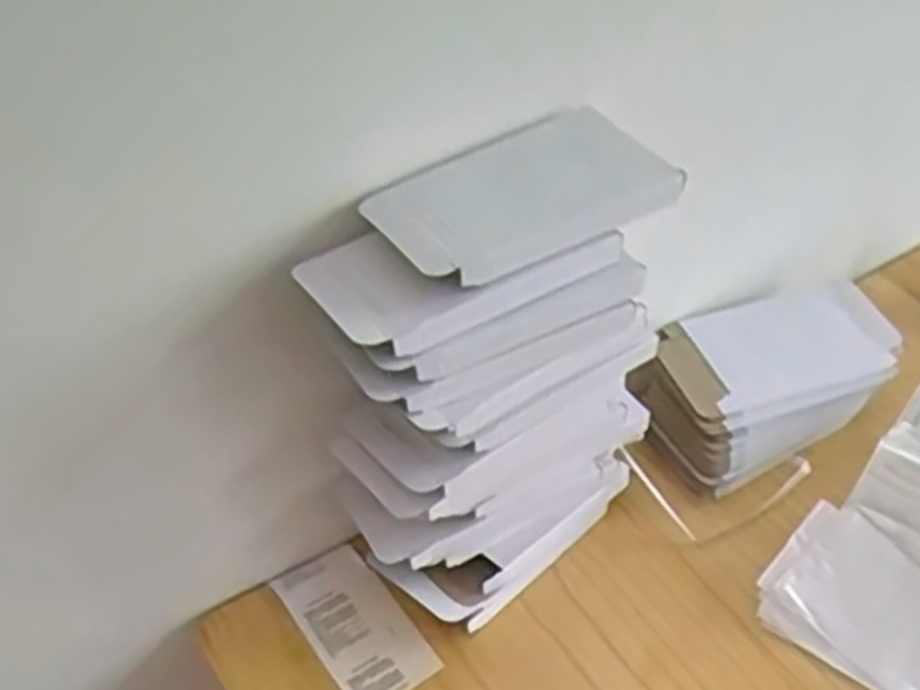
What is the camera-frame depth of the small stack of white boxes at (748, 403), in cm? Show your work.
Edges: (650, 433), (875, 306)
Real size across the view ≈ 19.8 cm
Size in the image = √((875 − 650)² + (433 − 306)²) = 258 px
Focal length ≈ 980 px
Depth = focal length × real size ÷ size in the image = 980 × 19.8 ÷ 258 = 75.2 cm
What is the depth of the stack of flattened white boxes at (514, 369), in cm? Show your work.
Edges: (481, 143), (481, 629)
Real size across the view ≈ 29.3 cm
Size in the image = 629 − 143 = 486 px
Depth = focal length × real size ÷ size in the image = 980 × 29.3 ÷ 486 = 59.1 cm
